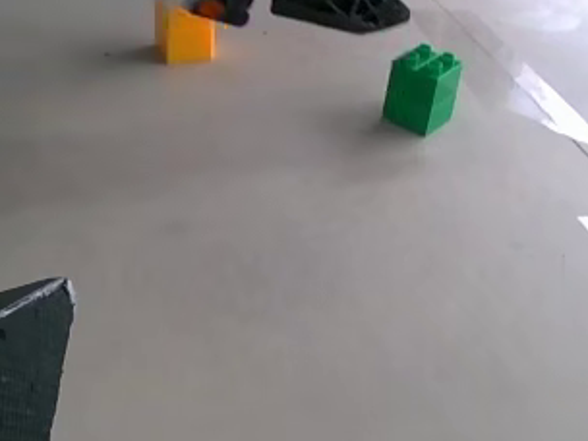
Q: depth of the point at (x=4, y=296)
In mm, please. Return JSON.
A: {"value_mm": 89}
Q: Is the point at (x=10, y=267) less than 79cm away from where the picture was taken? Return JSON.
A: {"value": true}
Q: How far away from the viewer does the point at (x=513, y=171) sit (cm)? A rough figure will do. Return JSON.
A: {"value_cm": 40}
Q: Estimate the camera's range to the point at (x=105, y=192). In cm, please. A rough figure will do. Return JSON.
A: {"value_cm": 36}
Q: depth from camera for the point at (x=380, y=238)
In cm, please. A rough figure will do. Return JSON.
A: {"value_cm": 35}
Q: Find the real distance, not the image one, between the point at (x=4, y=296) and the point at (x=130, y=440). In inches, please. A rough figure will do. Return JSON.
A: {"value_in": 7}
